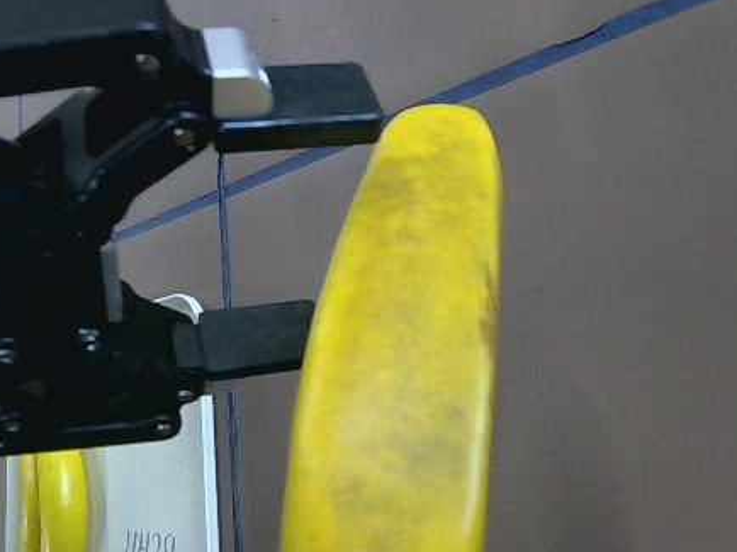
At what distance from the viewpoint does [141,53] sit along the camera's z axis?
15.2 cm

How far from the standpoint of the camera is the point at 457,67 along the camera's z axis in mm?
432

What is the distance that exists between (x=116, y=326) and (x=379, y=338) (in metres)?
0.103

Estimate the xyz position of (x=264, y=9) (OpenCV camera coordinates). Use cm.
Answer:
(-7.6, -19.5, 56.0)

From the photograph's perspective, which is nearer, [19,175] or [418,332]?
[418,332]

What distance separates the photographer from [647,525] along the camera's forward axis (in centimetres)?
35.0

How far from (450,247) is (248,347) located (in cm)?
11.0

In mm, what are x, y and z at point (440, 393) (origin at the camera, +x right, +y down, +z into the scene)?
(12, 19, 133)

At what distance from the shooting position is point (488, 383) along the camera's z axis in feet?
0.446

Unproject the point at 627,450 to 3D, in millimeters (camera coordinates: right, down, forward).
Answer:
(112, 75, 357)

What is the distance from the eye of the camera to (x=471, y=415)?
0.132 m

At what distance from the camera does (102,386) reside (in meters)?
0.222

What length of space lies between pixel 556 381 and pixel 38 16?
29.8cm

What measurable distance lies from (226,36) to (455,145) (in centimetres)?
5.7

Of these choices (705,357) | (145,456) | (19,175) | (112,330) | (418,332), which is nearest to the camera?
(418,332)

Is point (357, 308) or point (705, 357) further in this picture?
point (705, 357)

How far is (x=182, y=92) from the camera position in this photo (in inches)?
6.34

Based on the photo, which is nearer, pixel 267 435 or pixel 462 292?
pixel 462 292

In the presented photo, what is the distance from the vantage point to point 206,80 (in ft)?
0.527

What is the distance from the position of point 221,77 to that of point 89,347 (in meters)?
0.090

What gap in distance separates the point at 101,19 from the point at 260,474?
0.429 metres

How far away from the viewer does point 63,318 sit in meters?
0.199

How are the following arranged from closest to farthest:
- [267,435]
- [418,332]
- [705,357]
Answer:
[418,332] → [705,357] → [267,435]
